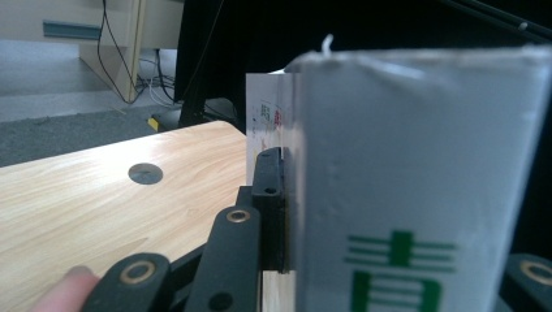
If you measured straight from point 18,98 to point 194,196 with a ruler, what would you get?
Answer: 146.4 centimetres
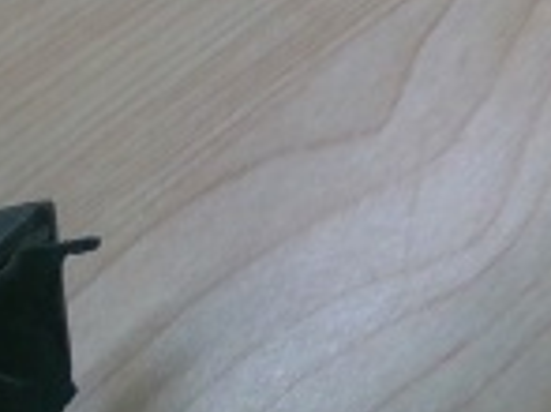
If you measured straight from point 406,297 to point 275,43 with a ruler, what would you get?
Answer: 5.1 centimetres
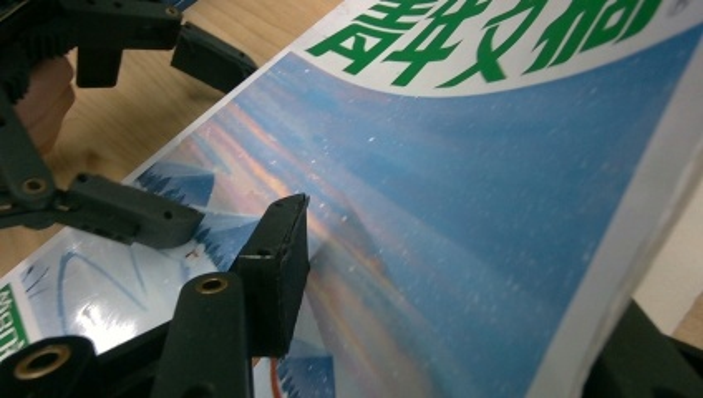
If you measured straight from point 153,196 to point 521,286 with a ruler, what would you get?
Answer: 11.8 centimetres
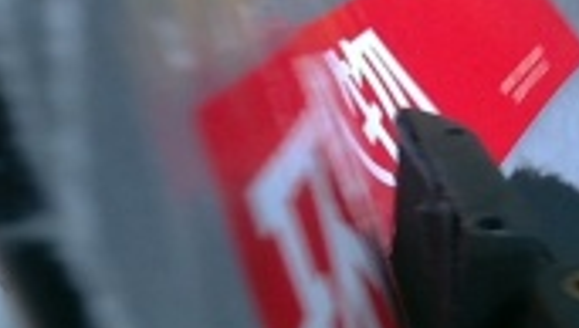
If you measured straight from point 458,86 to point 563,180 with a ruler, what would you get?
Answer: 3.5 centimetres
